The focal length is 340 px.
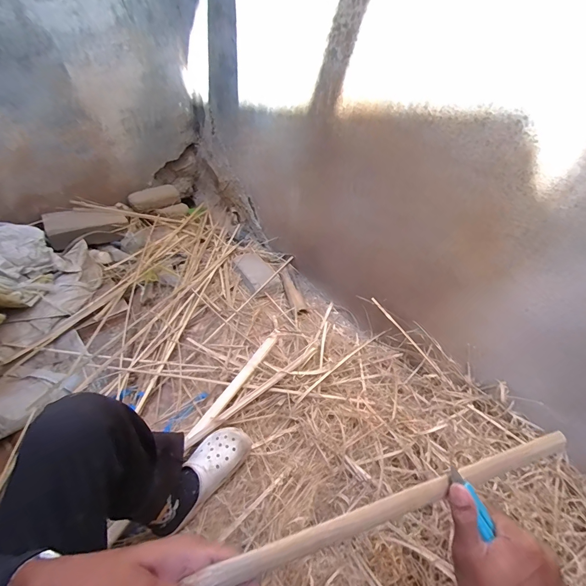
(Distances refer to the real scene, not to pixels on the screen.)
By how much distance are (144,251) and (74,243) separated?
22.2 centimetres

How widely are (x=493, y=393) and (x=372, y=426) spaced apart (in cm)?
31.0

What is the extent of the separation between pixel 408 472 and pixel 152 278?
98.8 cm

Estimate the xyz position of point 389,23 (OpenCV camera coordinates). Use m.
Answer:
(0.197, -0.551, 0.704)

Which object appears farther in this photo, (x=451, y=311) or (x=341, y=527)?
(x=451, y=311)

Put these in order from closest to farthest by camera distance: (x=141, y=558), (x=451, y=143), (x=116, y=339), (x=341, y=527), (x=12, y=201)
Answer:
1. (x=141, y=558)
2. (x=341, y=527)
3. (x=451, y=143)
4. (x=116, y=339)
5. (x=12, y=201)

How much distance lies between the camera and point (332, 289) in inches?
49.65

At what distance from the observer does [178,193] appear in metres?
1.533

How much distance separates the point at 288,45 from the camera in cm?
115.3

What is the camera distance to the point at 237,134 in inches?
52.09

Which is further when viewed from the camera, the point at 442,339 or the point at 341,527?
the point at 442,339

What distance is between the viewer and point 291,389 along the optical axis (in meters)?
0.917

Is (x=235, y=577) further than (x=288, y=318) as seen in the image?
No

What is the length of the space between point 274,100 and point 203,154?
44.9 cm

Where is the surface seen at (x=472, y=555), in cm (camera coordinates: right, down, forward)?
(15.2, 22.3, 29.2)

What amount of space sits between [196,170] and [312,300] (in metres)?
0.874

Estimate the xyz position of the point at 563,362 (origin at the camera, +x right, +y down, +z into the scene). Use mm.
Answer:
(542, 138, 689)

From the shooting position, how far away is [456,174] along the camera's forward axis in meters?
0.712

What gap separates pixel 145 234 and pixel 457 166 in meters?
1.138

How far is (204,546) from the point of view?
256 millimetres

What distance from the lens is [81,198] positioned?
129.4cm

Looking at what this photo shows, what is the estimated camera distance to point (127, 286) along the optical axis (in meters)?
1.153

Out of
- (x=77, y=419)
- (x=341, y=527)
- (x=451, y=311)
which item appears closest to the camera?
(x=341, y=527)
